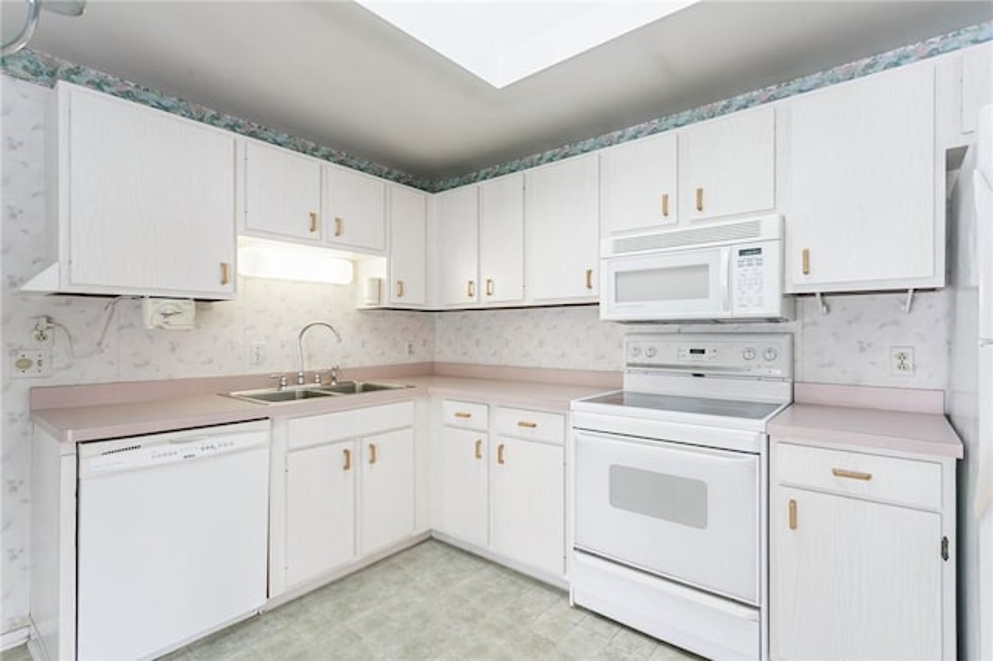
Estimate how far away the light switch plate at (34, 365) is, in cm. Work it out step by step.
Opposite edges: (12, 364), (51, 364)
Real size ≈ 16.0 cm
Size in the image = 51 − 12 = 39 px
Focal length ≈ 490 px
Depth = focal length × real size ÷ size in the image = 490 × 16.0 ÷ 39 = 201.0 cm
